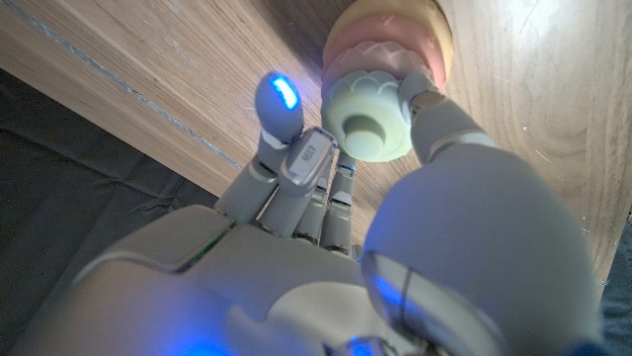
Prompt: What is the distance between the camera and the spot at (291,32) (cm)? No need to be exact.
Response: It's roughly 17 cm from the lens.

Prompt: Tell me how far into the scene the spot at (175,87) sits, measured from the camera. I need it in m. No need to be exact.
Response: The depth is 0.28 m.

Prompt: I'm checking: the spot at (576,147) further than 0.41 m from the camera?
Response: nope

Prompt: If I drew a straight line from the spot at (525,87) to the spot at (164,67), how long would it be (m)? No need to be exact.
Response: Approximately 0.35 m.

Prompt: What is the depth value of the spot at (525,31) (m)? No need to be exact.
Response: The camera is 0.13 m from the spot at (525,31).

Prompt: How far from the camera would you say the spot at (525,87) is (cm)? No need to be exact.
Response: The camera is 15 cm from the spot at (525,87).

